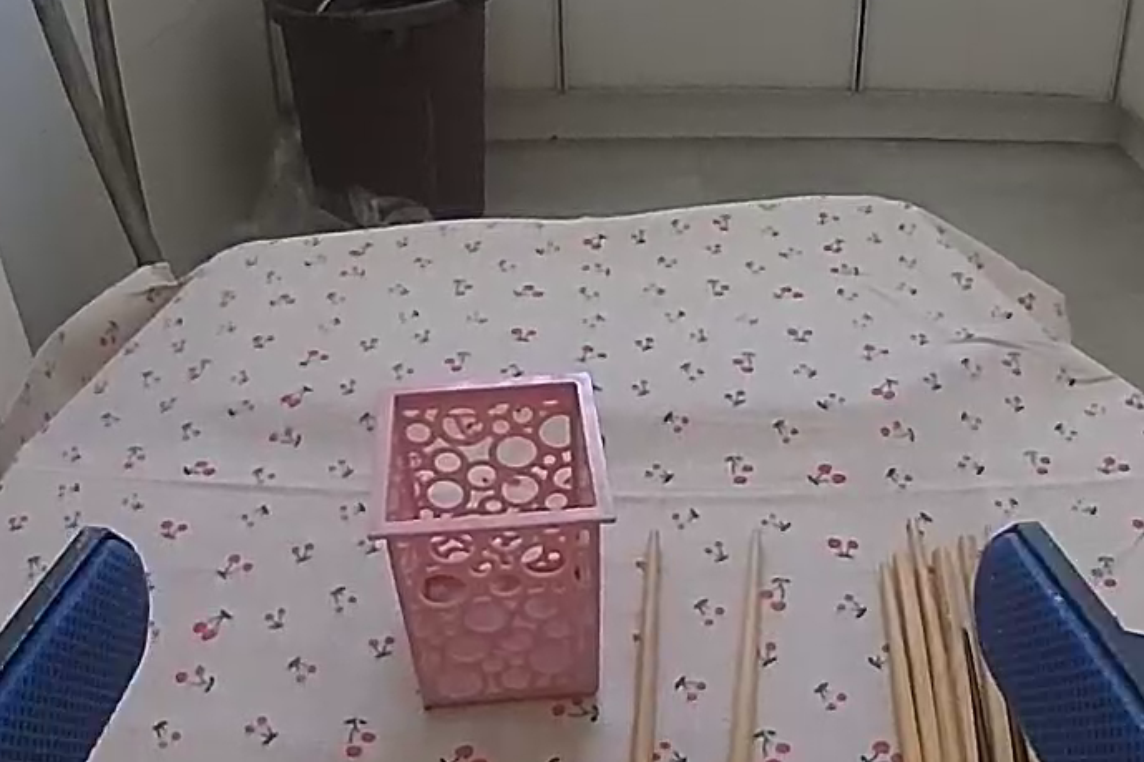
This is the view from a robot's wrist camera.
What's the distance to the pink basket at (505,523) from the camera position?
30.2 cm
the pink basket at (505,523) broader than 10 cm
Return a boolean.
false
